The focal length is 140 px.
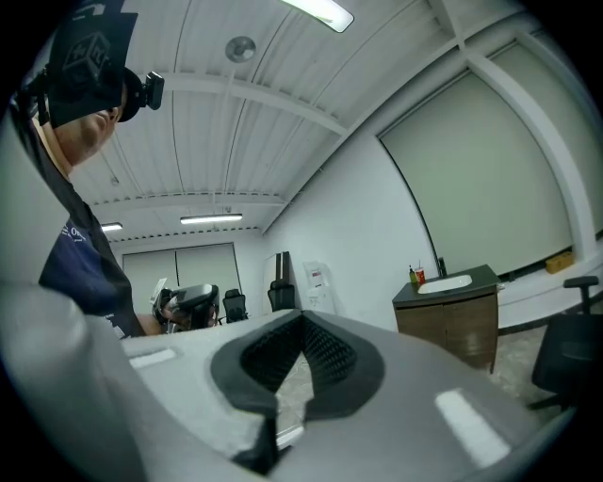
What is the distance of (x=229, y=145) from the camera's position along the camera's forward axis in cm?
137.5

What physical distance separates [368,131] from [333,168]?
70.0 cm

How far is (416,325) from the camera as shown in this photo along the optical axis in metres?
0.792

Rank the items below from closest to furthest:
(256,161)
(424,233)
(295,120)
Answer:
(424,233), (295,120), (256,161)

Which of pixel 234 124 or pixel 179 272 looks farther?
pixel 179 272

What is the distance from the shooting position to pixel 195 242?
125.66 inches

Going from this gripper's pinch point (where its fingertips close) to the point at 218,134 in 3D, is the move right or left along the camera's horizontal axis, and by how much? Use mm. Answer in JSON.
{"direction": "left", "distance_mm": 921}

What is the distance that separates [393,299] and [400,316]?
0.476 ft

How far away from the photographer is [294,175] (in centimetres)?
232.8

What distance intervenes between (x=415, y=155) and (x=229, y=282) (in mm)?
4427

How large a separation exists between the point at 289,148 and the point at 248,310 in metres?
3.752

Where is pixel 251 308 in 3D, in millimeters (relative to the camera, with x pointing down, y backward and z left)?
(1803, -3463, 1413)

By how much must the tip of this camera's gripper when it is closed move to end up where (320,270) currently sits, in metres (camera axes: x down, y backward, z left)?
(0.428, -2.146, -0.275)

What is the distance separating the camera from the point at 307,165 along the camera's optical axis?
205.8cm

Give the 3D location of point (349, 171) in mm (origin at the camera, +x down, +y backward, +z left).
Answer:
(-900, -1704, -584)

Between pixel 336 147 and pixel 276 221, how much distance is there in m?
2.288

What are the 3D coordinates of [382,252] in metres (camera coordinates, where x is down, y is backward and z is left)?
(0.134, -1.472, -0.881)

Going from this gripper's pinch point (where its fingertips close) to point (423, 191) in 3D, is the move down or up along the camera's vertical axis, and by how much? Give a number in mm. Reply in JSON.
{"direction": "up", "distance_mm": 551}

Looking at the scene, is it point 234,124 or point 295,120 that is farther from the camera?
point 295,120

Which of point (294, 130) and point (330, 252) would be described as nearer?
point (294, 130)

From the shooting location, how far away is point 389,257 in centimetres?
141.3

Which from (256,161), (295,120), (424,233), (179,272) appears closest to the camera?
(424,233)

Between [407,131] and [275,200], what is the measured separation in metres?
2.370

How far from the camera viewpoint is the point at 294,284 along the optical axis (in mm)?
3037

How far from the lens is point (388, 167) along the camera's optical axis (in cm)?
129.2

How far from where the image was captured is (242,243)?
386.0 cm

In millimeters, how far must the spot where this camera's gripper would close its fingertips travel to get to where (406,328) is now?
1250
